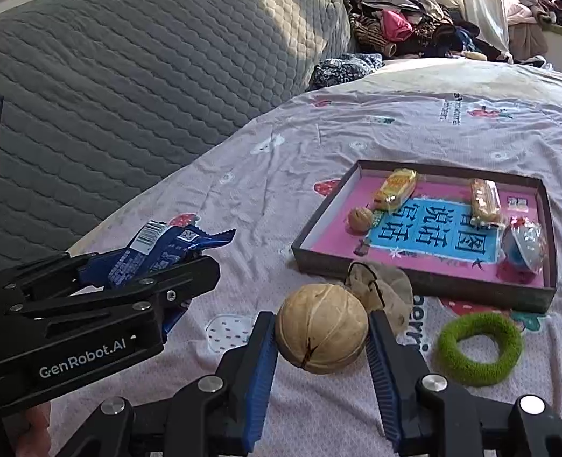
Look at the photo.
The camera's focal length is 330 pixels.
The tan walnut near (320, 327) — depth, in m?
Its depth is about 0.102m.
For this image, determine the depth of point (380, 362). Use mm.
Its depth is about 89mm.
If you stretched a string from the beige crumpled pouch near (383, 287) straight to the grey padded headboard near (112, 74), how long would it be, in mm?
Close to 754mm.
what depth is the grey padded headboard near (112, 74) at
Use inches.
Roughly 25.8in.
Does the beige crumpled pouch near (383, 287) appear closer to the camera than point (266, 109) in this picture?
Yes.
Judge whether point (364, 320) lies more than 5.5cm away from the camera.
Yes.
